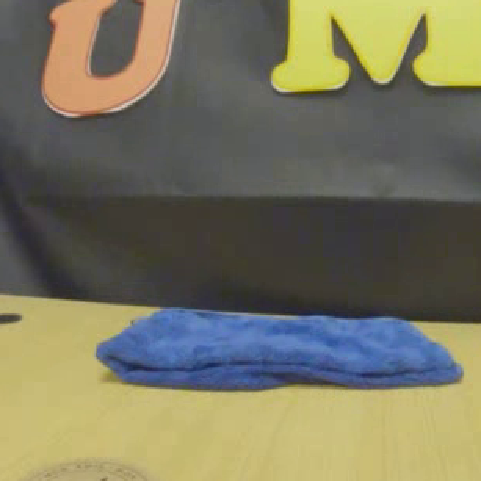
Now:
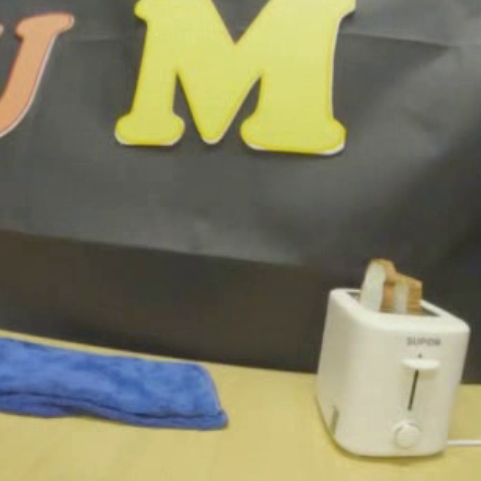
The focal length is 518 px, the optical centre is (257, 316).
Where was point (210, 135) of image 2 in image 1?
[381, 75]
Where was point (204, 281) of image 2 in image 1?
[396, 231]
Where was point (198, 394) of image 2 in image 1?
[423, 346]
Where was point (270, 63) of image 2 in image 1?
[431, 0]
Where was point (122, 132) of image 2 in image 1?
[281, 80]
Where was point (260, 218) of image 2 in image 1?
[451, 159]
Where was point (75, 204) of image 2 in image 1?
[238, 161]
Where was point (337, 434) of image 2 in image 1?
out of view
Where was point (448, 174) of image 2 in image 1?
out of view
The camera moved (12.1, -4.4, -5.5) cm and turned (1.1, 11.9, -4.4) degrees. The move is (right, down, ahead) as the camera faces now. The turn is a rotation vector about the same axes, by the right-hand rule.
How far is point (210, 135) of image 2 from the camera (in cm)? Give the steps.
Match in image 1: (381, 75)
Lens distortion: too large to triangulate
Depth by eye ≈ 65.4 cm
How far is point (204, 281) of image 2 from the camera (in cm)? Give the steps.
Match in image 1: (396, 231)
Lens distortion: too large to triangulate
Depth by eye ≈ 69.6 cm
